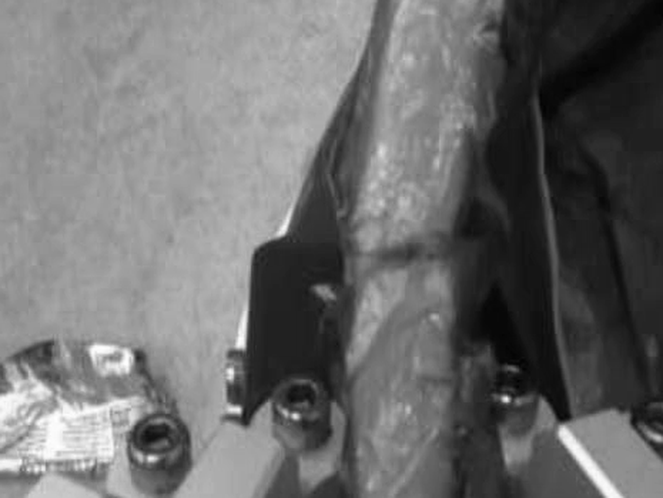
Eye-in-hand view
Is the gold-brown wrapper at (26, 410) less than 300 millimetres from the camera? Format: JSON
{"estimate": false}
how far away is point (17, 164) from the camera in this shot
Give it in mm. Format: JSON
{"estimate_mm": 585}
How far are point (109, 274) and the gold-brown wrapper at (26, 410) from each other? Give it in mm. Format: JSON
{"estimate_mm": 101}
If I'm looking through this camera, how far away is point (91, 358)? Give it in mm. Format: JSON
{"estimate_mm": 465}
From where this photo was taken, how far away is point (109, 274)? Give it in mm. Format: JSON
{"estimate_mm": 532}
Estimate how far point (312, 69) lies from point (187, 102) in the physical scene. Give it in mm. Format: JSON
{"estimate_mm": 111}
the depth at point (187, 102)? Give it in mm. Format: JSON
{"estimate_mm": 605}
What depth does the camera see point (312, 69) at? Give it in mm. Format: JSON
{"estimate_mm": 615}
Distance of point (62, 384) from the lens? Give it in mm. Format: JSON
{"estimate_mm": 468}
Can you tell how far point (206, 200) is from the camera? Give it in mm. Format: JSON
{"estimate_mm": 558}
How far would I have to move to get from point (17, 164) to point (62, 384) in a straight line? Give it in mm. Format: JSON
{"estimate_mm": 190}
